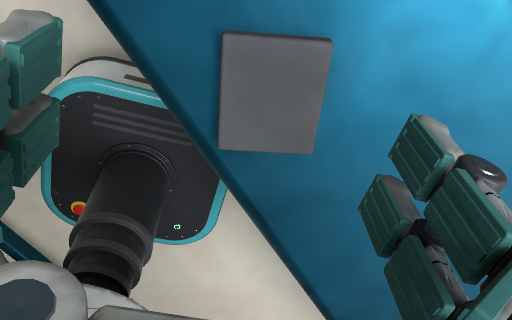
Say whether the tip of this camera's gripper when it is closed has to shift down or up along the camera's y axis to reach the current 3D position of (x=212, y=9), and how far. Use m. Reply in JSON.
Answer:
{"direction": "up", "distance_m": 0.054}

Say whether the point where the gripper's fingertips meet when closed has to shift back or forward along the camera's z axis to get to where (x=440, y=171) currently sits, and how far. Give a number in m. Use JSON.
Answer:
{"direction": "back", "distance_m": 0.021}

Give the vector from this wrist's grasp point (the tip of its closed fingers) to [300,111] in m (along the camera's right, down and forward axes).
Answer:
(0.030, -0.012, 0.047)

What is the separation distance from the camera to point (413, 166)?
0.139 m

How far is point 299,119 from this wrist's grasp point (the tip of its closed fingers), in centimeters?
5.9

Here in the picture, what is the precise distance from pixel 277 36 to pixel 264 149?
0.189ft

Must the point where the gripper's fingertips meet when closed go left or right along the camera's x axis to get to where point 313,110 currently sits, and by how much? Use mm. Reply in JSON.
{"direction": "right", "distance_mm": 36}

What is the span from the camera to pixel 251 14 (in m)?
0.177

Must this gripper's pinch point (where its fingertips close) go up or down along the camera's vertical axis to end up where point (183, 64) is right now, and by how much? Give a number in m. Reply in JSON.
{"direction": "up", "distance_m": 0.033}

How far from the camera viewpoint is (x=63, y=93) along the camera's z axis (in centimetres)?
89.2

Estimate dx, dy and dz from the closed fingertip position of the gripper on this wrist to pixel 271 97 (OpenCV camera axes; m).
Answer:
(0.016, -0.018, 0.043)

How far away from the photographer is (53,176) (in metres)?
1.015

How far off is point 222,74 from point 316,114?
1.95 inches

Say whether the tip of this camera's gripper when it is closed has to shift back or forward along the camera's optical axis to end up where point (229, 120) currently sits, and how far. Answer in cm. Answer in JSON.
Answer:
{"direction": "forward", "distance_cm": 4.9}

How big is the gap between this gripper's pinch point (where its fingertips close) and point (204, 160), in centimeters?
86.3

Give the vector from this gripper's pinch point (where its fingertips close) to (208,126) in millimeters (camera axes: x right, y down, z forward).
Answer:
(-16, -5, 60)

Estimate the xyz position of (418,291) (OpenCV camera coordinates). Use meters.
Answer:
(0.049, 0.040, 0.123)

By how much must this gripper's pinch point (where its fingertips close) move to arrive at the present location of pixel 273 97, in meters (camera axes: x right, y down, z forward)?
(0.016, -0.018, 0.043)

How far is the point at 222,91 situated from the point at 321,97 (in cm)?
4.7

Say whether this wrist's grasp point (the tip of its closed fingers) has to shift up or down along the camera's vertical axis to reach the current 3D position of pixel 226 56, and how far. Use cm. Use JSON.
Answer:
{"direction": "up", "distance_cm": 3.4}
